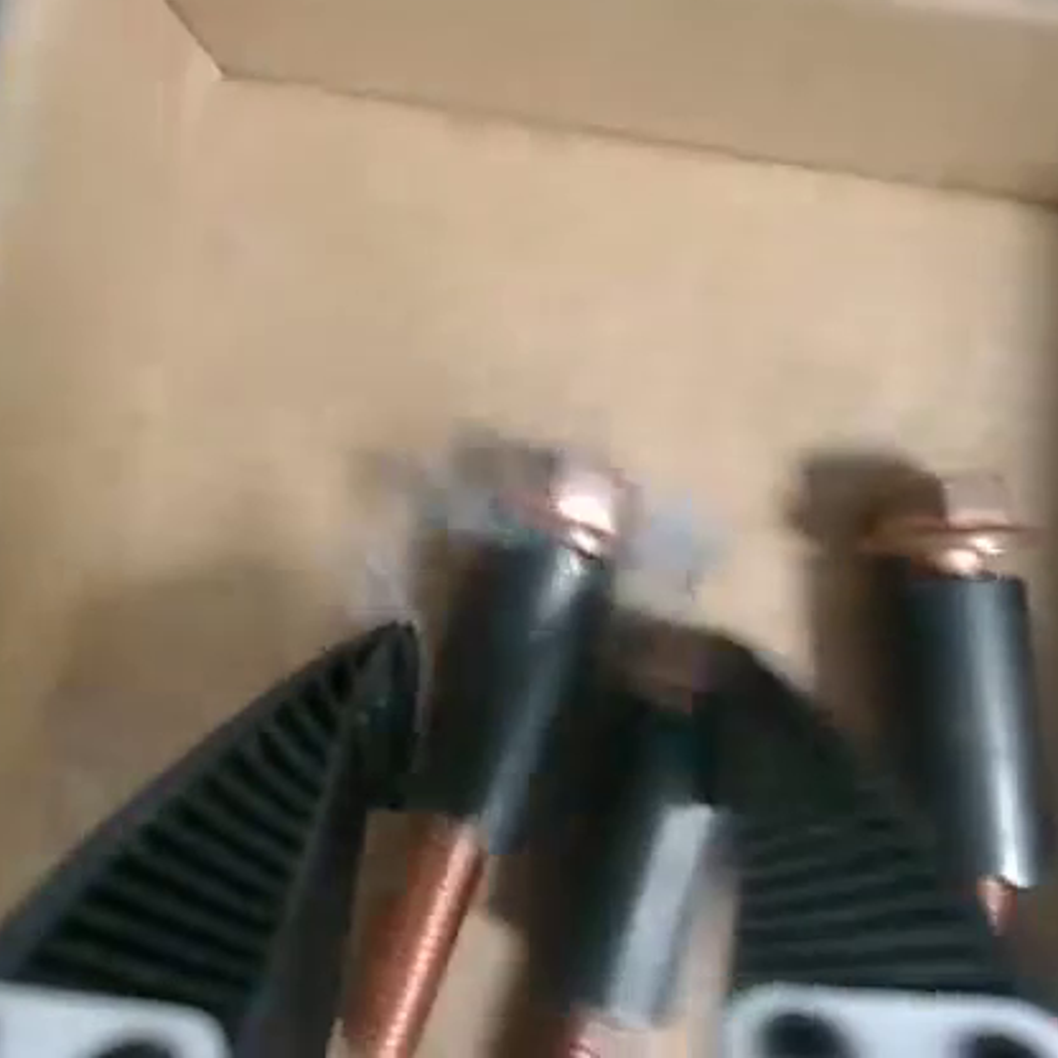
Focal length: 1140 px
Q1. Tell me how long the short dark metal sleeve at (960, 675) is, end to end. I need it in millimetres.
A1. I'd guess 33 mm.

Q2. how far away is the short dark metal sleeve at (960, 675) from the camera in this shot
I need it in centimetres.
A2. Somewhere near 13.3 cm.

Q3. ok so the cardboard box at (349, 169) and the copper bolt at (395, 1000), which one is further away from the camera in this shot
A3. My answer is the cardboard box.

